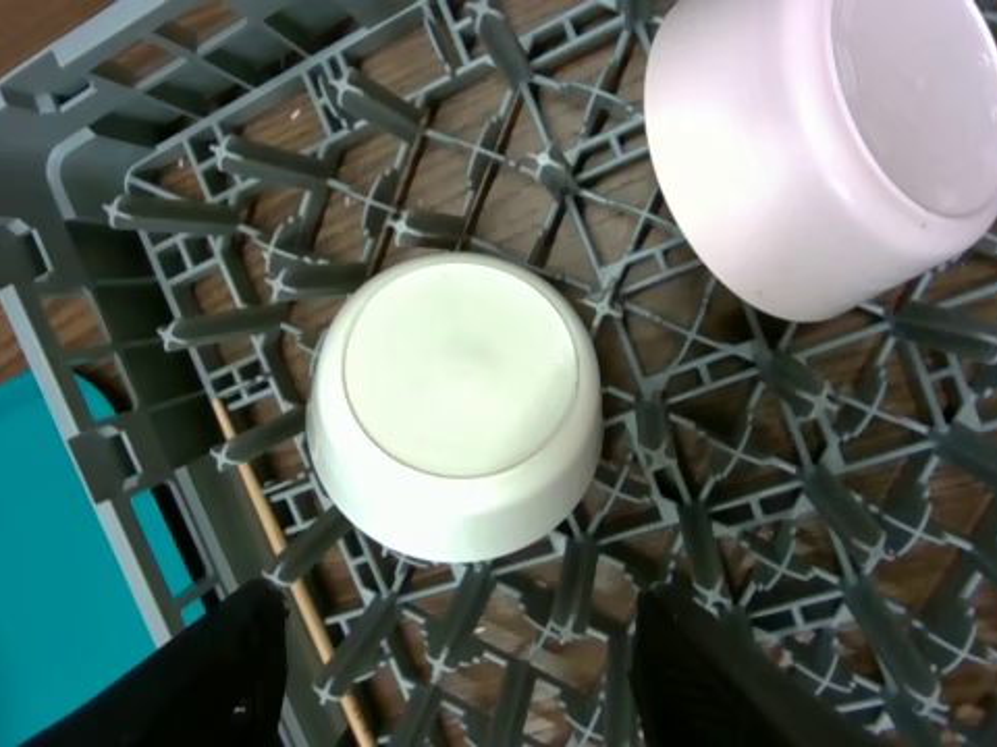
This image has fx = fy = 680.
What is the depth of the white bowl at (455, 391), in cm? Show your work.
Real span ≈ 11.0 cm
Edges: (453, 254), (453, 561)
Apparent span = 561 - 254 = 307 px
Depth = focal length * real span / apparent span = 680 * 11.0 / 307 = 24.4 cm
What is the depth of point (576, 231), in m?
0.301
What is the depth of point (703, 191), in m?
0.192
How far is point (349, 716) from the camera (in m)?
0.351
